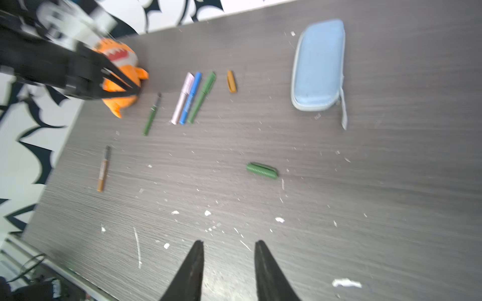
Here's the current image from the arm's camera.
Input: Which border of the image, left or right, is farther from the pale blue zip case at (x=317, y=78)?
1) right
2) left
Output: 2)
Input: Sorting the image centre and the pale blue zip case at (x=317, y=78) by x descending, which comes first, the object or the centre?
1) the object
2) the centre
Output: 1)
